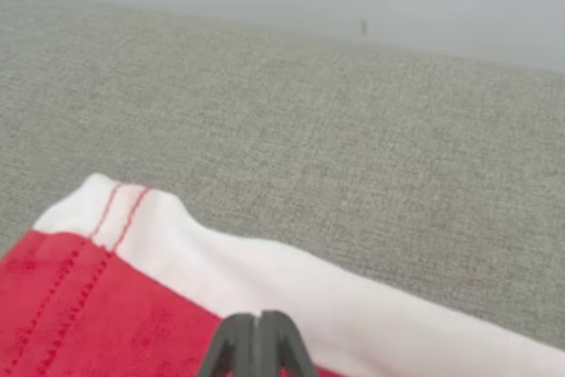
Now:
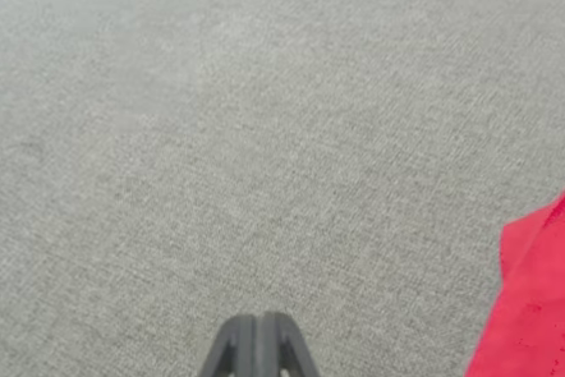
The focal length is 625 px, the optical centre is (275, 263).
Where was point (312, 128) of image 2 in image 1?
out of view
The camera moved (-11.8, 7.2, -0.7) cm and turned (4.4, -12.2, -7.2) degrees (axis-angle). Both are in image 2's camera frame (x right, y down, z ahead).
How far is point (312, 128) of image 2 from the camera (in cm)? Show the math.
Match in image 1: out of view, so can't triangulate
Depth by eye ~ 22.0 cm
